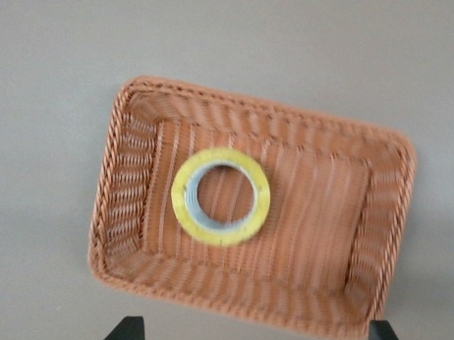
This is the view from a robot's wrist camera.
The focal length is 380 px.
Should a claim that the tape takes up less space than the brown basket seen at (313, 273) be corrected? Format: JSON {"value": "no"}
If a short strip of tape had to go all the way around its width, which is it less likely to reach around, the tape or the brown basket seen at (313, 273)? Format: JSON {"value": "the brown basket"}
